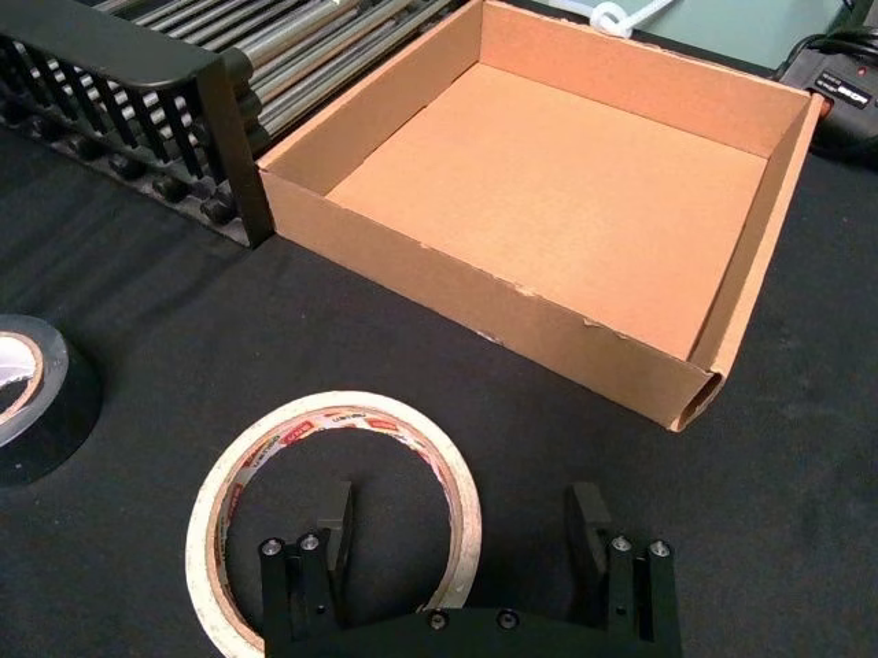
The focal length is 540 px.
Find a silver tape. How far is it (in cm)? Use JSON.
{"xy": [34, 398], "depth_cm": 17.7}
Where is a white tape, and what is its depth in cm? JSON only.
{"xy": [360, 409], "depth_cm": 19.7}
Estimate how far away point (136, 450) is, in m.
0.193
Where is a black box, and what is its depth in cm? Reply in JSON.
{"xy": [139, 56], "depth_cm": 18.6}
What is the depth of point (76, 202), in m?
0.271
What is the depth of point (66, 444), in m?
0.187
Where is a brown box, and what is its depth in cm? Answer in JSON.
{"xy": [453, 294], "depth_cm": 21.7}
